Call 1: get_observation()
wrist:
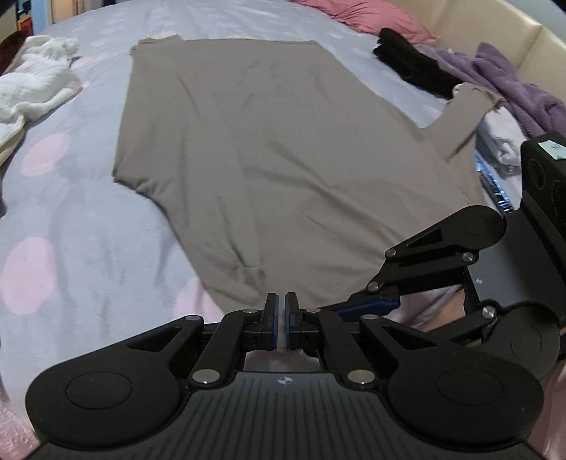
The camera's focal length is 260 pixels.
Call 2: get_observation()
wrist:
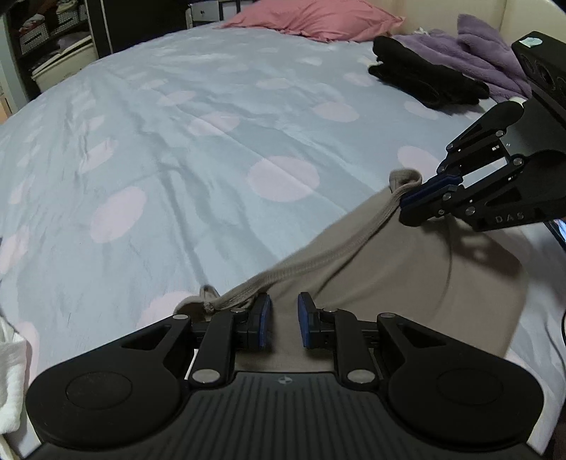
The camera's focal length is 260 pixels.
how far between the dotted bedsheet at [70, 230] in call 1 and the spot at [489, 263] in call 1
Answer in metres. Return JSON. {"answer_m": 0.300}
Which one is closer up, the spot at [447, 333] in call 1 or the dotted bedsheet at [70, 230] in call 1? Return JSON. {"answer": "spot at [447, 333] in call 1"}
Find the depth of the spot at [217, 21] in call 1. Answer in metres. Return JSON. {"answer_m": 0.525}
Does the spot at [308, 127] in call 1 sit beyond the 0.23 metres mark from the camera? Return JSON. {"answer": true}
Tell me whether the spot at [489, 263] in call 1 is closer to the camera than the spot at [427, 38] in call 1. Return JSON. {"answer": true}
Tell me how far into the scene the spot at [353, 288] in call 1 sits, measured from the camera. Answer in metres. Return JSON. {"answer_m": 0.197}
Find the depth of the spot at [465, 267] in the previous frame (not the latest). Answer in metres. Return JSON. {"answer_m": 0.129}
